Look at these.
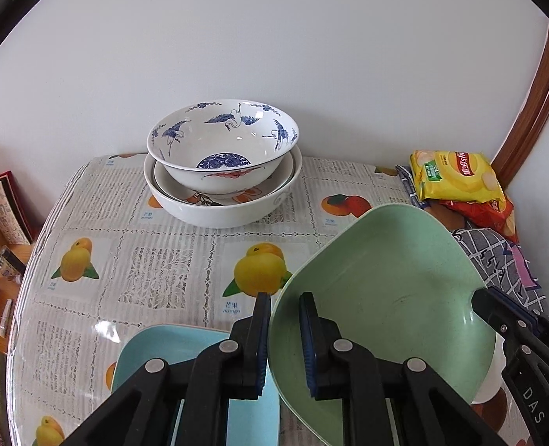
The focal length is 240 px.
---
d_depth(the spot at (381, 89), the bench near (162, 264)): 84 mm
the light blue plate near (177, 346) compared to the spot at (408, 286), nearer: the spot at (408, 286)
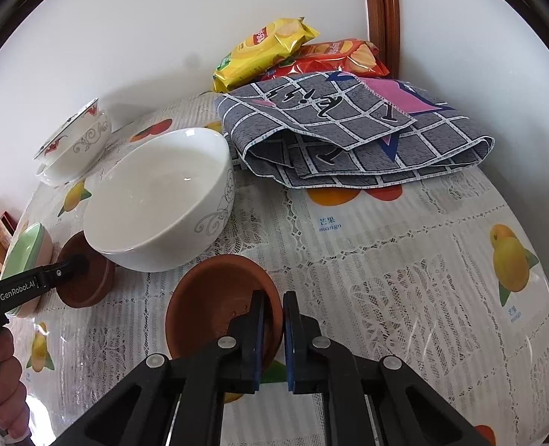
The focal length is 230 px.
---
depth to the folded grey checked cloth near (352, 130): 189 mm
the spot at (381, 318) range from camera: 119 mm
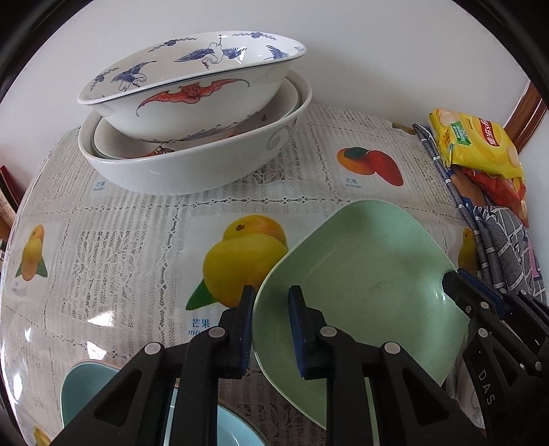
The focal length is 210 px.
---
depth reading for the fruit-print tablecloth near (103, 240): 132 mm
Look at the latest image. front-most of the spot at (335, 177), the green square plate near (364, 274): the green square plate near (364, 274)
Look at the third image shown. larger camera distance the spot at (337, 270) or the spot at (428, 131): the spot at (428, 131)
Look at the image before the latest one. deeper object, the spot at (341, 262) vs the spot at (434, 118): the spot at (434, 118)
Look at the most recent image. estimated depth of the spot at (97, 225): 137 mm
